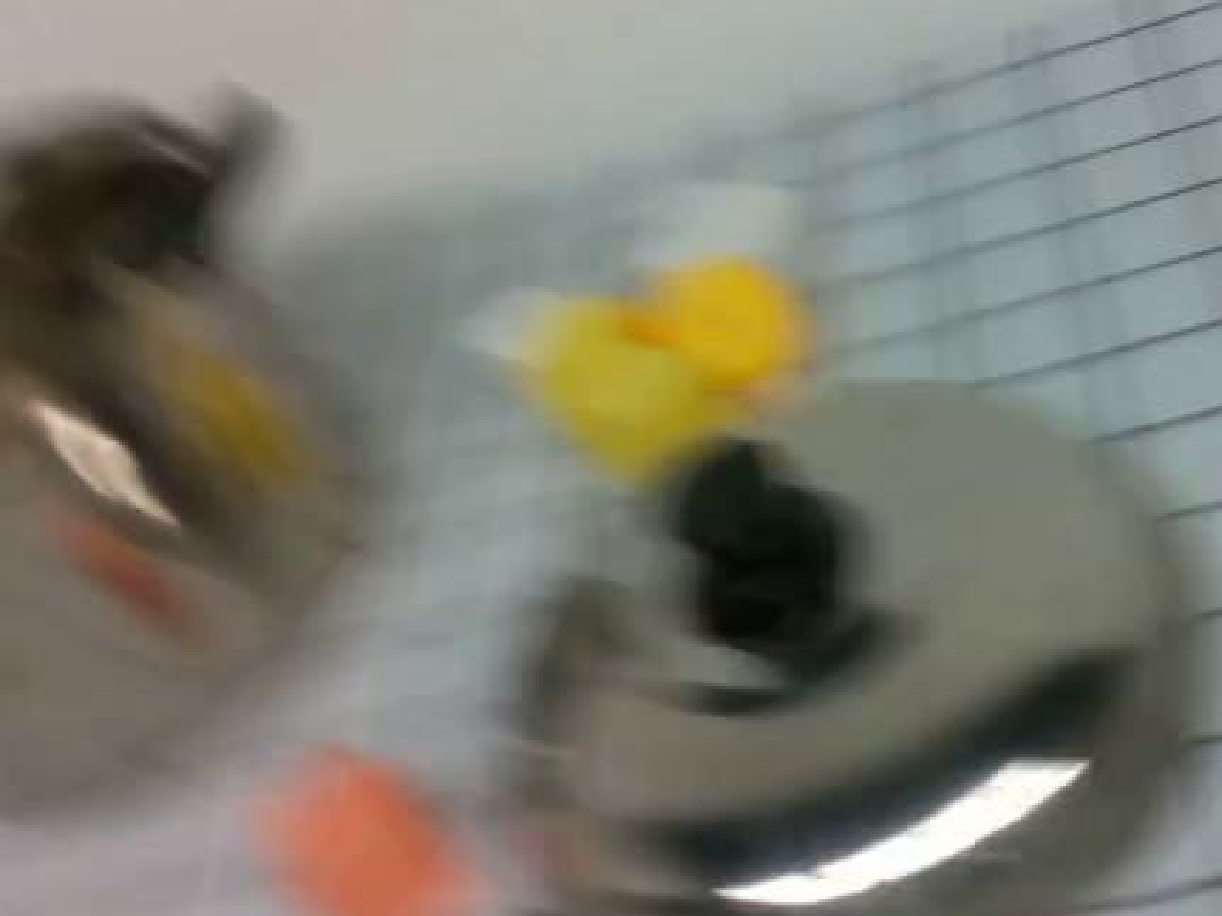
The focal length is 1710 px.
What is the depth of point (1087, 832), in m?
0.415
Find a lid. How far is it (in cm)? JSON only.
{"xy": [863, 710], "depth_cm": 43.5}
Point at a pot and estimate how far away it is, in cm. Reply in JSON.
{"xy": [111, 511], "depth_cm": 53.5}
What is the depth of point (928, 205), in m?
0.657
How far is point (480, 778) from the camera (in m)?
0.525
